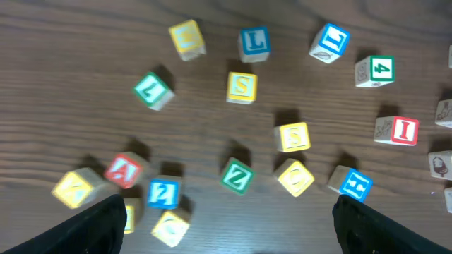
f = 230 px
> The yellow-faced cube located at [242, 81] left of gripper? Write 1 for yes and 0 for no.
0
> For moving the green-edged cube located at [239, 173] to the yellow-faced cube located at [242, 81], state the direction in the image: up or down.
Up
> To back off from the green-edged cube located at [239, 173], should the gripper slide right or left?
Left
